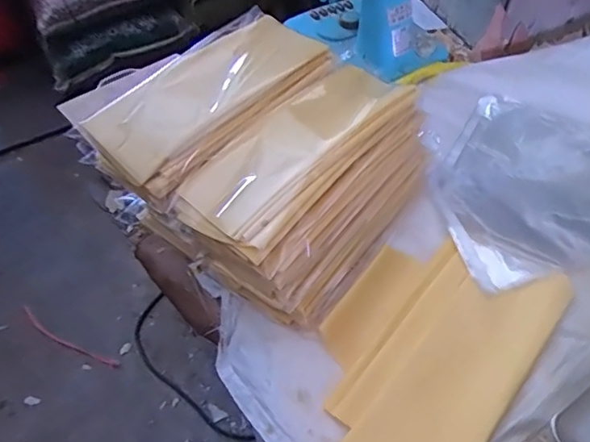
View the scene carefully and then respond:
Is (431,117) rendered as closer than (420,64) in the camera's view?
Yes

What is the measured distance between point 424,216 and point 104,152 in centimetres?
37.3

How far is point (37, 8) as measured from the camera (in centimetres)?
145.4

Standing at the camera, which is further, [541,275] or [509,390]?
[541,275]

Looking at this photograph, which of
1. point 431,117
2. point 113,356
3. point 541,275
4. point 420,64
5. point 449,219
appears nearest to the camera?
point 541,275

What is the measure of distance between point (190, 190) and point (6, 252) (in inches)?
38.75

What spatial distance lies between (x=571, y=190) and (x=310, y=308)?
0.385m

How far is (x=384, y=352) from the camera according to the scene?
50.2 centimetres

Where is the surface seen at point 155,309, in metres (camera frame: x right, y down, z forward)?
(-0.304, 0.197, 1.138)

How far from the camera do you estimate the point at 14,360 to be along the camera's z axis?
3.598 feet

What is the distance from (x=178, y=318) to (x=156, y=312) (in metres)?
0.050

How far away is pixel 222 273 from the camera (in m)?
0.578

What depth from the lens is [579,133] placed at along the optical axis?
68.3 centimetres

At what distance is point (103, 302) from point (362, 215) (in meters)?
0.858

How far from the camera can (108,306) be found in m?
1.205

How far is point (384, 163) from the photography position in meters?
0.571

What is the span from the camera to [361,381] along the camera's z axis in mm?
491

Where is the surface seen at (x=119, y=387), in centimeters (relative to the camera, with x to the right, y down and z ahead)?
(-34.8, 33.7, 104.0)

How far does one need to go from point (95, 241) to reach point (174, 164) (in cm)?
79.6

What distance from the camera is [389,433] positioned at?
461 mm

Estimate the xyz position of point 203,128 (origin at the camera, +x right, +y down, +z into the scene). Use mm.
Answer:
(-98, -101, 565)

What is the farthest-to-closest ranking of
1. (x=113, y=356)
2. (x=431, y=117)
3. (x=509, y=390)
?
(x=113, y=356)
(x=431, y=117)
(x=509, y=390)

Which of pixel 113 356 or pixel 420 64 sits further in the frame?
pixel 113 356
